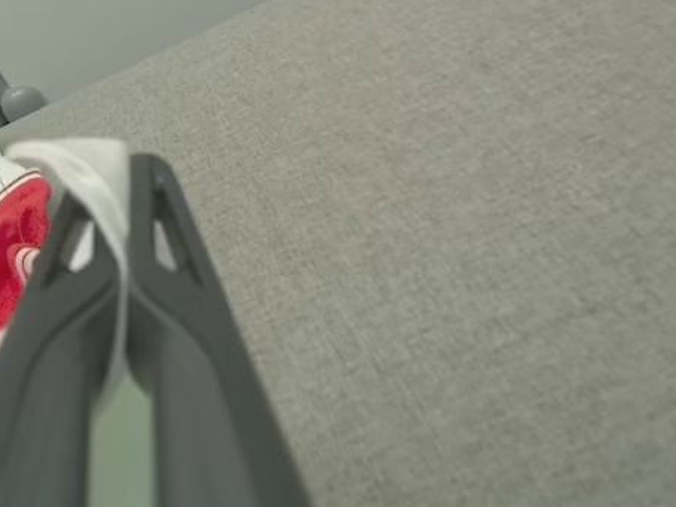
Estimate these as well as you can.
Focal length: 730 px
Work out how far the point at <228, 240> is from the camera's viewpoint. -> Approximately 23.7 cm.
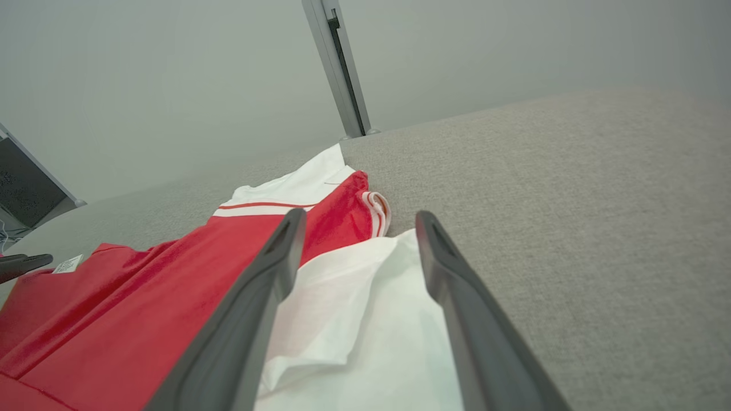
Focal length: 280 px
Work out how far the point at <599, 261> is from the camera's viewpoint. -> Approximately 15.4 cm.
